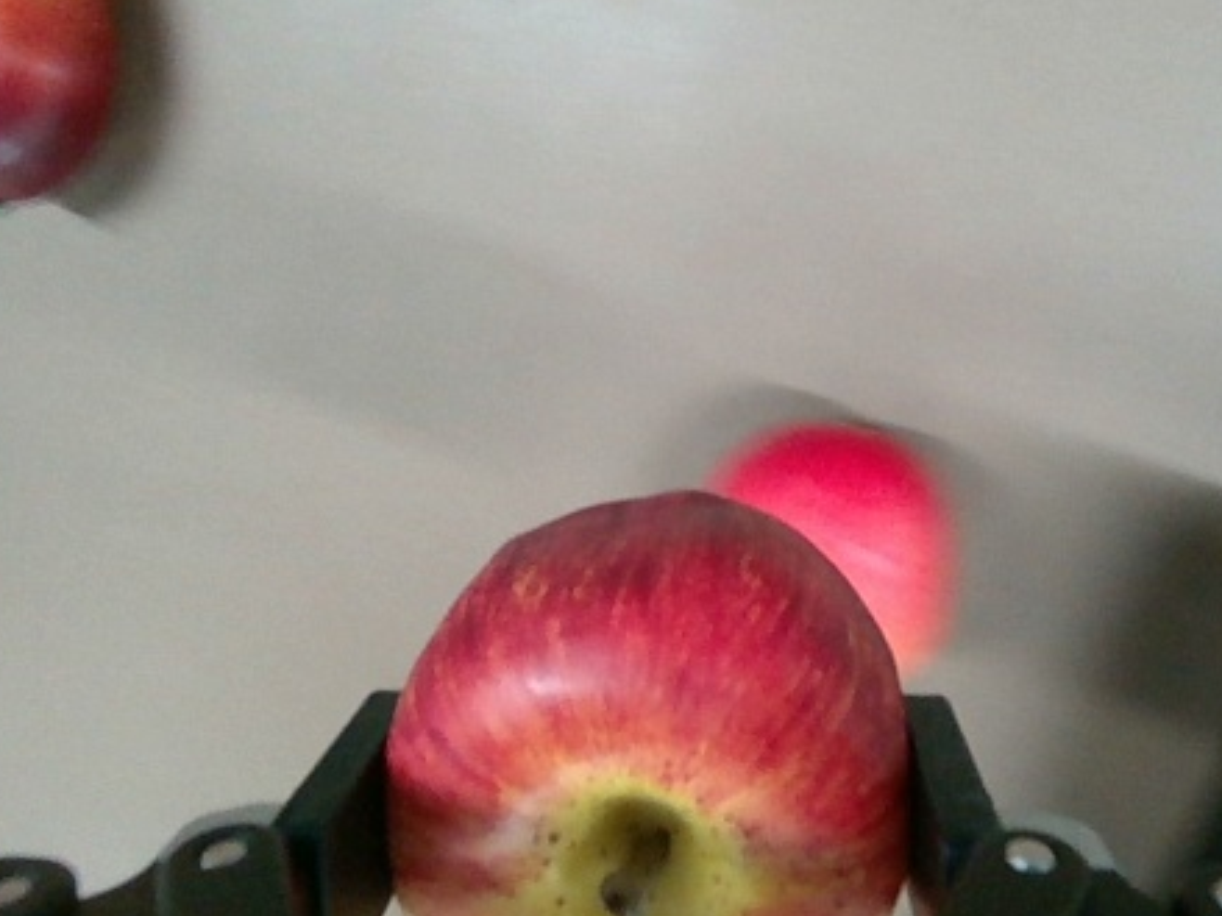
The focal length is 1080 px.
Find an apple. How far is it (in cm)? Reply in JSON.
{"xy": [649, 730], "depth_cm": 12.1}
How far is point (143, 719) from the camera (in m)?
0.44
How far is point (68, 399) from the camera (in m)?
0.41
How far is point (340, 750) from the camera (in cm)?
13.7
